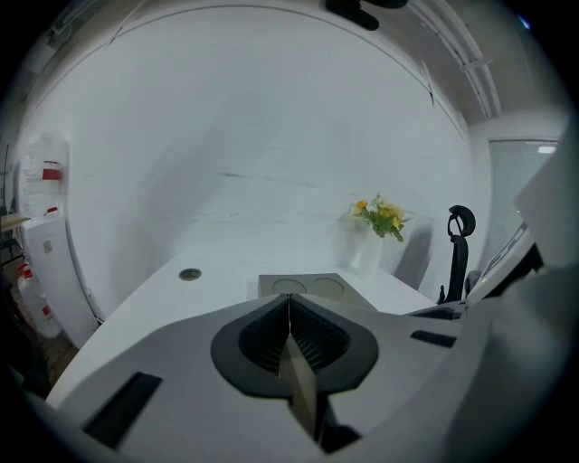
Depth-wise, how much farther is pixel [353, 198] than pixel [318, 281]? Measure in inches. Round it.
7

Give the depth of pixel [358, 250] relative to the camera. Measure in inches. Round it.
23

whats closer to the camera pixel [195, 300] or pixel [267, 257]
pixel [195, 300]

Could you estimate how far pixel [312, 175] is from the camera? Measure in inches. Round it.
18

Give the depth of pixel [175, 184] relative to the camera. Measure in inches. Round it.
15

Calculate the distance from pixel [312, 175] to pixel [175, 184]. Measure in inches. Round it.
19

